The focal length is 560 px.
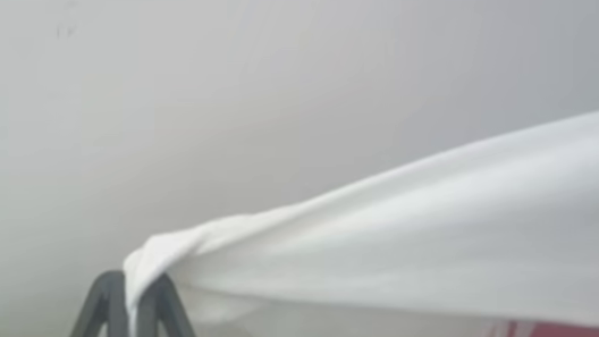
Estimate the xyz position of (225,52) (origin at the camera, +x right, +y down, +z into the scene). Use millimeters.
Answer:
(-86, -132, 650)

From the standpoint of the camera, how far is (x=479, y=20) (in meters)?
0.746

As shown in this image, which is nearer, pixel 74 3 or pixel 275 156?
pixel 74 3

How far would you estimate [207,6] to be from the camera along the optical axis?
0.621 m

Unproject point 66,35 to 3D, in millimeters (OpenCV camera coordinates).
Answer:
(-249, -147, 577)

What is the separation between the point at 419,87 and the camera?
75.9 centimetres

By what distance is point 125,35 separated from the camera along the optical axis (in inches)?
23.67

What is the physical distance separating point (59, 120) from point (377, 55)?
1.257 ft

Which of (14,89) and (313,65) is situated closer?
(14,89)

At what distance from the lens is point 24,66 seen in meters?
0.573

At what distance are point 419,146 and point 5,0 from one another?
54.1 centimetres

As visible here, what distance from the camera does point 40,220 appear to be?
653mm

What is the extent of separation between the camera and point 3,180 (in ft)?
2.018

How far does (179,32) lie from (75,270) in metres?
0.342

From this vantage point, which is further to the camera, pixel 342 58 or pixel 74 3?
pixel 342 58

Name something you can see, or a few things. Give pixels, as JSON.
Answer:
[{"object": "sleeve", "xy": [450, 208]}]

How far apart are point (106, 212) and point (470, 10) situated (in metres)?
0.497

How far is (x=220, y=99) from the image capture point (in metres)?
0.672
